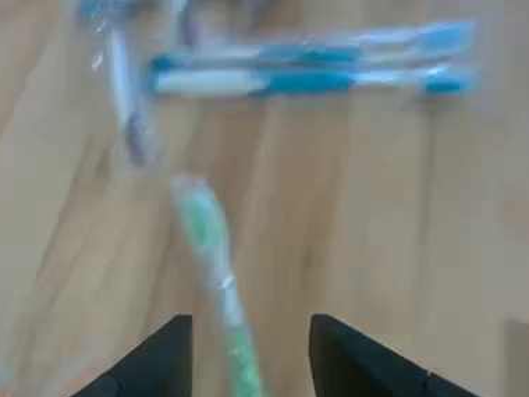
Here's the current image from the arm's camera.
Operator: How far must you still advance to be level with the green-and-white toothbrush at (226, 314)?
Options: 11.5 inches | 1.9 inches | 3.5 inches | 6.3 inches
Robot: 3.5 inches
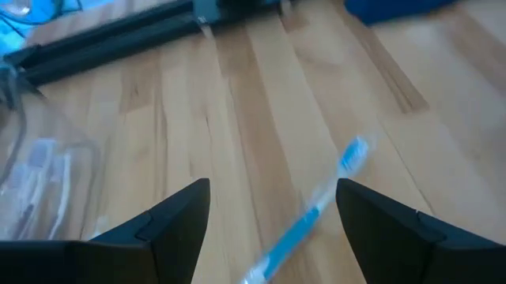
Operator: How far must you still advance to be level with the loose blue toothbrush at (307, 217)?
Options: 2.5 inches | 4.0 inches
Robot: 2.5 inches
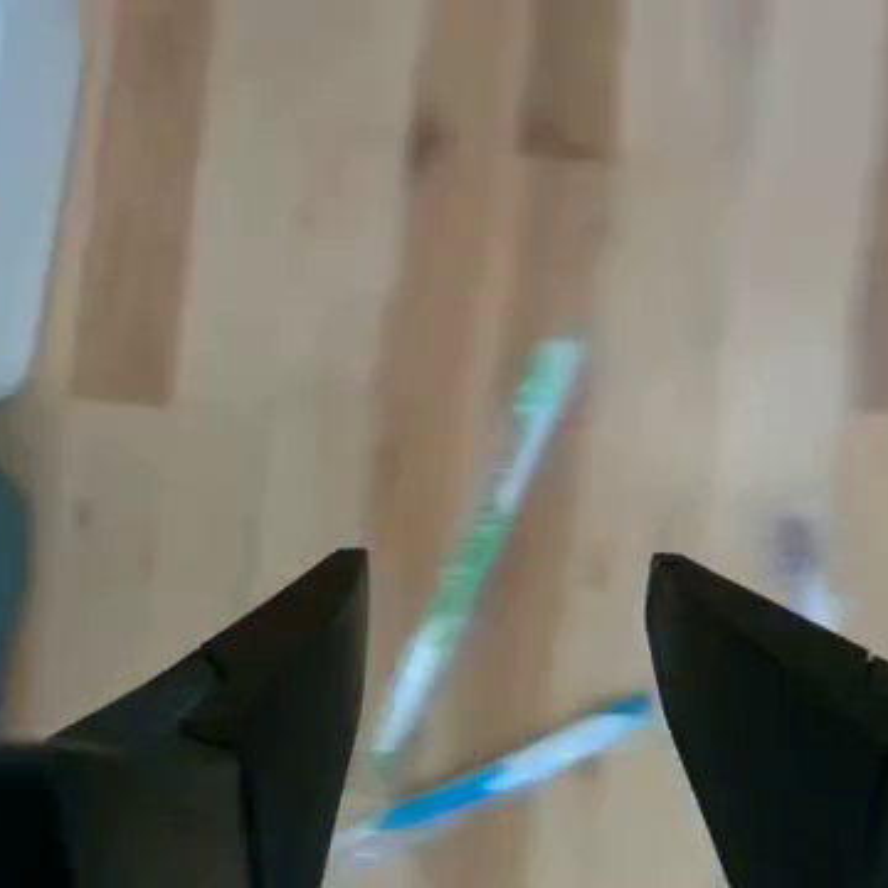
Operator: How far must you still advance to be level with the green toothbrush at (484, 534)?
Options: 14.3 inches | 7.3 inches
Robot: 7.3 inches
